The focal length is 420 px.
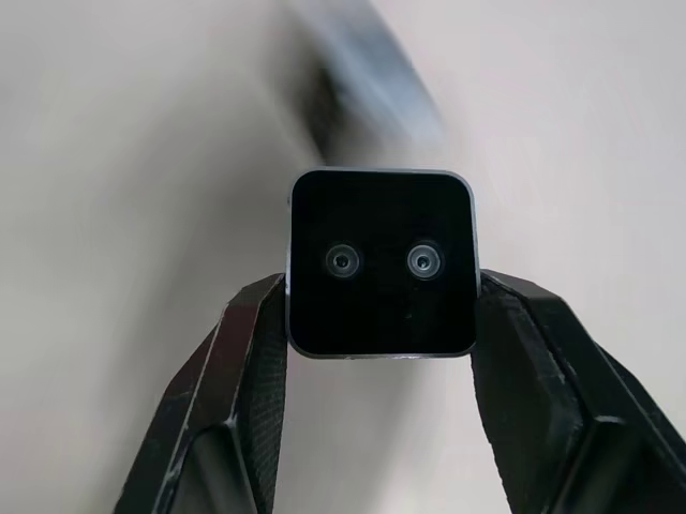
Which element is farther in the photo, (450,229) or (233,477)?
(450,229)

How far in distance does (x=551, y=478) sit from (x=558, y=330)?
0.86 inches

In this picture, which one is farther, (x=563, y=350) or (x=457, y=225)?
(x=457, y=225)

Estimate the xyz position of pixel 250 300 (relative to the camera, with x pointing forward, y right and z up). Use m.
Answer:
(0.081, -0.017, -0.009)

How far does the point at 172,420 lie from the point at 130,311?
0.249ft

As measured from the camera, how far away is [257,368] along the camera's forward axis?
0.227ft

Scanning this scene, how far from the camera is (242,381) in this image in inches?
2.49

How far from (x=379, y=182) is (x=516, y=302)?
0.131 ft

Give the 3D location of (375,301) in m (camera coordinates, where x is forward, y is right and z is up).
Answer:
(0.092, 0.008, -0.010)

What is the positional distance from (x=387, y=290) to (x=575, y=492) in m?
0.048

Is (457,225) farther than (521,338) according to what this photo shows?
Yes

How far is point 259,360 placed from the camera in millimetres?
70

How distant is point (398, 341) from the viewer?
0.297ft

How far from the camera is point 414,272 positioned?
0.308ft

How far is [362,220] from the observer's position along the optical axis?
0.315 ft

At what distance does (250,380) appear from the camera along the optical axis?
6.6 cm

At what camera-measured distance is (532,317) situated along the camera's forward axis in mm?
72

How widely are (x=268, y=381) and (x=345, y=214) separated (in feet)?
0.134

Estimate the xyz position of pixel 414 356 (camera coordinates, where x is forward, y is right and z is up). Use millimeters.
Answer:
(90, 16, -21)

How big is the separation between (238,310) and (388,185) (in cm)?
4.5

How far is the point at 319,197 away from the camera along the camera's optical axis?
96mm
